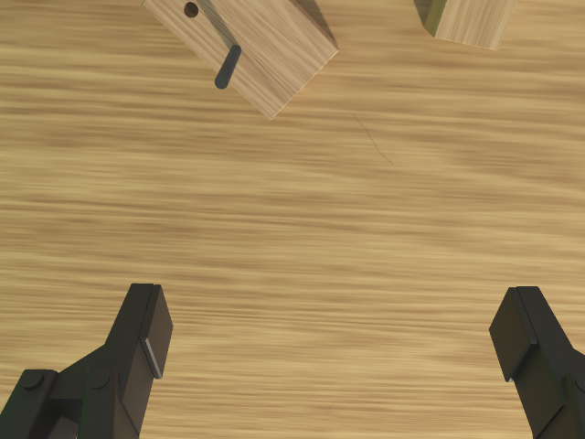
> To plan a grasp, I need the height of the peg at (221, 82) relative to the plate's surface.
2.0 inches.
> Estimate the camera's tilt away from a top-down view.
32 deg.
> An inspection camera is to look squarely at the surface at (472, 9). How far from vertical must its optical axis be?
0 deg.
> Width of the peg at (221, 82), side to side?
0.2 inches.
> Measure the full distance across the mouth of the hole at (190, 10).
0.3 inches.
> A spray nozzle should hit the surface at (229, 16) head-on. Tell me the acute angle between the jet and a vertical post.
0 deg.
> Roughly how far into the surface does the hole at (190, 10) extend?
0.4 inches.
